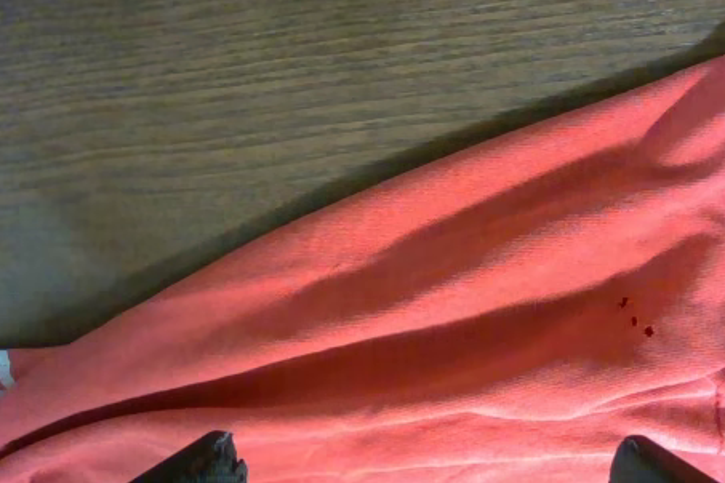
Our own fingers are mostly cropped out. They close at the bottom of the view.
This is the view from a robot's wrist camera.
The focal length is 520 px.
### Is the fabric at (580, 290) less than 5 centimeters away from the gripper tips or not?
No.

